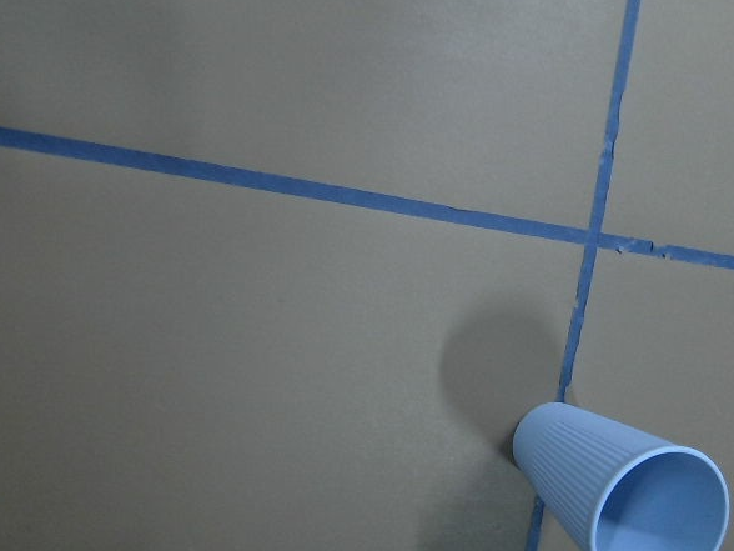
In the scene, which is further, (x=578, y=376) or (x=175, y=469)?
(x=578, y=376)

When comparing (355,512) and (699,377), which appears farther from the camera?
(699,377)

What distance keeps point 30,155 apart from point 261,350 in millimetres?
161

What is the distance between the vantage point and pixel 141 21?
0.308m

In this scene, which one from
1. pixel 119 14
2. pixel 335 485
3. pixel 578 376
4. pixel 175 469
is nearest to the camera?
pixel 119 14

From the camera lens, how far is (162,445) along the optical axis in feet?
1.102

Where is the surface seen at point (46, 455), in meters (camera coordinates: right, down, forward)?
(-0.178, 0.100, 0.322)

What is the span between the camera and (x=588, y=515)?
0.959 feet

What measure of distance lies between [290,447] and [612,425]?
7.49 inches

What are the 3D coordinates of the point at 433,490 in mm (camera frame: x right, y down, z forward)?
(44, 140, 380)

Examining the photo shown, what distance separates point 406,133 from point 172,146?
0.134m

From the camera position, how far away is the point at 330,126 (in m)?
0.338

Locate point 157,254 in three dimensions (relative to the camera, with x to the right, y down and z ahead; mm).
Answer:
(-117, -12, 324)

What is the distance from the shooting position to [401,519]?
1.236 ft

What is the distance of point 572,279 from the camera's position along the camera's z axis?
38.6 centimetres

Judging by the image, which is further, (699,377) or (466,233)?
(699,377)

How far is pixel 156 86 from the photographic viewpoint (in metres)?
0.314

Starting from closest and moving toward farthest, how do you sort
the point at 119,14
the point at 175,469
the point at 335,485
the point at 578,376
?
the point at 119,14, the point at 175,469, the point at 335,485, the point at 578,376

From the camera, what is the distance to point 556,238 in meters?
0.380

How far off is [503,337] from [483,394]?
0.039 m

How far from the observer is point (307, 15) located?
0.328 meters

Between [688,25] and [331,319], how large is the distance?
306 mm

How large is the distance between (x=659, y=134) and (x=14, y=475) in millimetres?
447
